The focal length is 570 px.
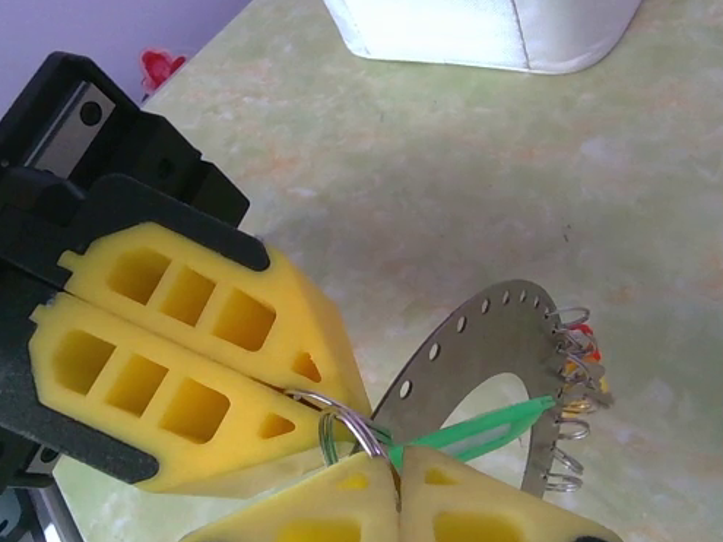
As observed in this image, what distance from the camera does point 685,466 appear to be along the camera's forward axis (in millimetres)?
249

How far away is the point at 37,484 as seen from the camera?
0.159m

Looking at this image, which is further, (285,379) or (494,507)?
(285,379)

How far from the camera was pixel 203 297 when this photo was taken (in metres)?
0.118

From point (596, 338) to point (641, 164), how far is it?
11.8 centimetres

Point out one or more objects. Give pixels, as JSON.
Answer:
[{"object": "thin dark-grey curved metal keyring", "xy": [463, 327]}]

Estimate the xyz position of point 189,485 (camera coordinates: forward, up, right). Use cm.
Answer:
(10.5, -3.9, -3.1)

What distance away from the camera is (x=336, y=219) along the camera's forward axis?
0.421m

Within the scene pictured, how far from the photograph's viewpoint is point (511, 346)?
0.162m

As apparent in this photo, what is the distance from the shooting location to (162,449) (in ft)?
0.345

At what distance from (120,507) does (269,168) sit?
0.274 metres

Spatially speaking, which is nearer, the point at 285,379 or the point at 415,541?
the point at 415,541

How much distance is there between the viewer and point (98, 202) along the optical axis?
118 millimetres

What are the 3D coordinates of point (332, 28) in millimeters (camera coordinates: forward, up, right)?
(560, 241, -29)

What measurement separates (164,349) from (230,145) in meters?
0.446

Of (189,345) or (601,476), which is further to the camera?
(601,476)

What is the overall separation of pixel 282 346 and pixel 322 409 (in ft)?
0.046

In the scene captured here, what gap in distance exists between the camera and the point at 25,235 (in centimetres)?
11.6
